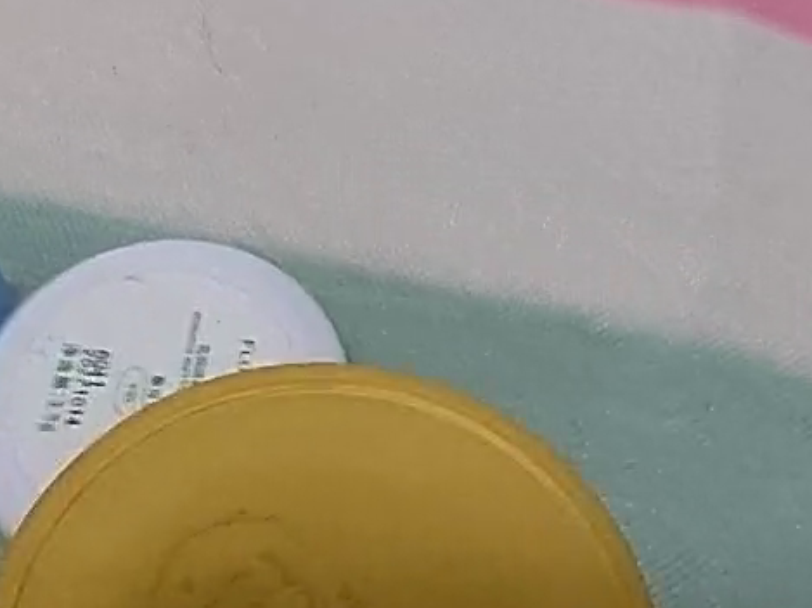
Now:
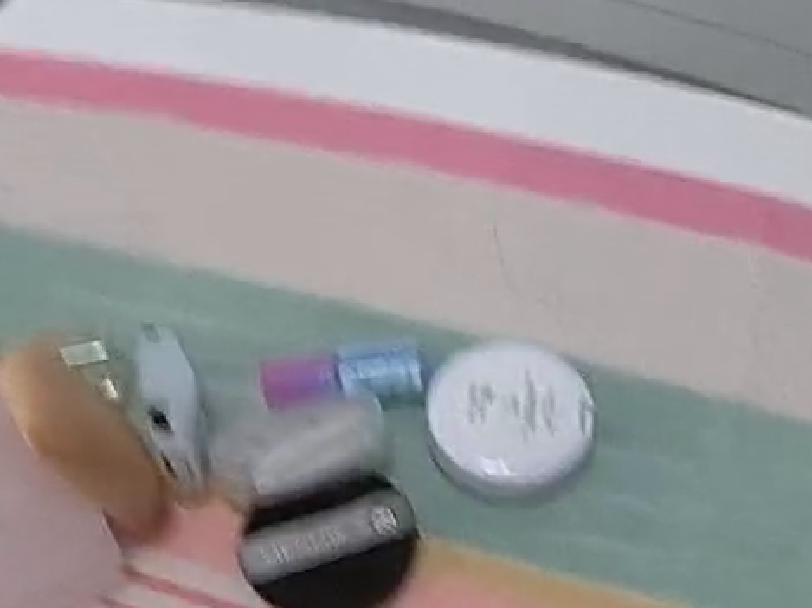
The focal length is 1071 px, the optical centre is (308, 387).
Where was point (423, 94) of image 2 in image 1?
out of view
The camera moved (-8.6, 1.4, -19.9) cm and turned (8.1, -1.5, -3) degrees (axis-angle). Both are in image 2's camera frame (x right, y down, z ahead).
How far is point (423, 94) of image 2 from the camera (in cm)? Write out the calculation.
Same point in image 1: out of view, so can't triangulate
Depth by eye ≈ 47.2 cm
